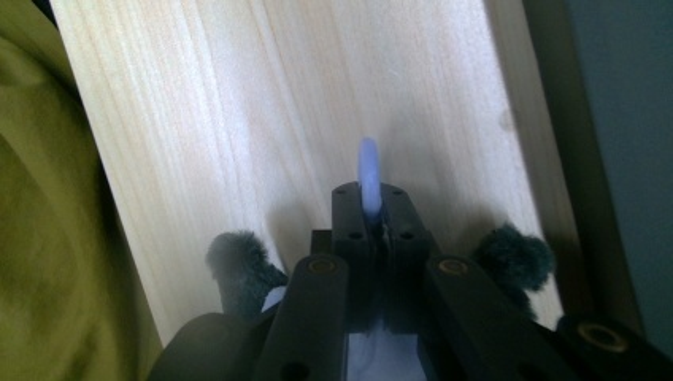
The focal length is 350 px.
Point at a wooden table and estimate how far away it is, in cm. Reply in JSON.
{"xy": [262, 102], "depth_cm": 11.9}
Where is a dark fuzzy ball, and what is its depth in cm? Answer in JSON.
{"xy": [238, 257], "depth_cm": 12.3}
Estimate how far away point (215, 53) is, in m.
0.120
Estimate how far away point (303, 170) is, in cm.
11.9
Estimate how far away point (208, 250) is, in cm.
13.5
